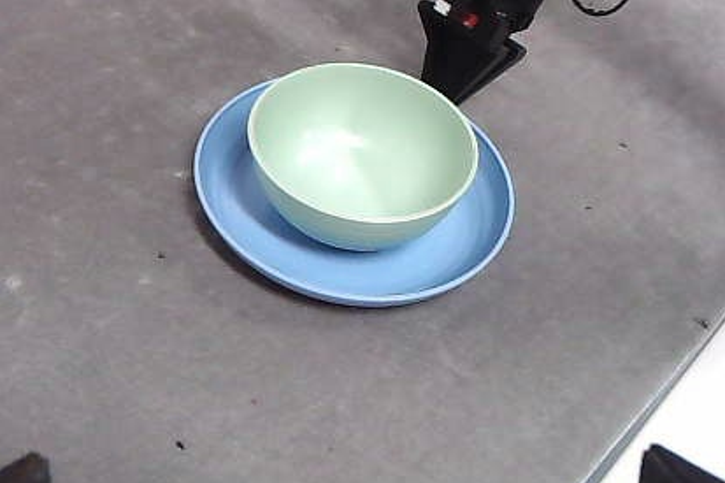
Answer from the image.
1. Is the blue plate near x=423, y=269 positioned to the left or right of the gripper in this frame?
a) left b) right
b)
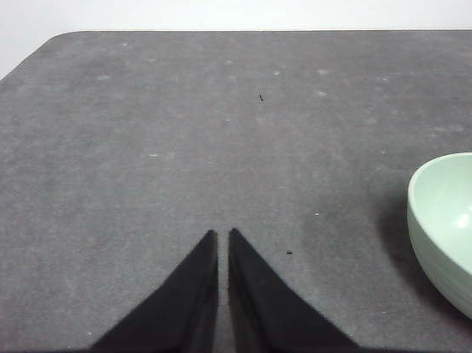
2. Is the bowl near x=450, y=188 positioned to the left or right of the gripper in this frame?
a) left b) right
b)
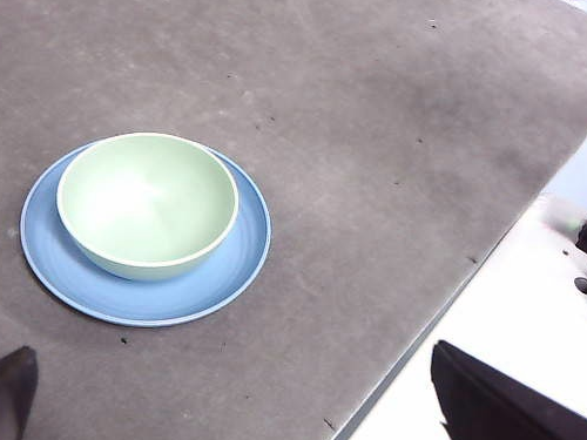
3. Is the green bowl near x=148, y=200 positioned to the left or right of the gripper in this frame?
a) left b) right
a)
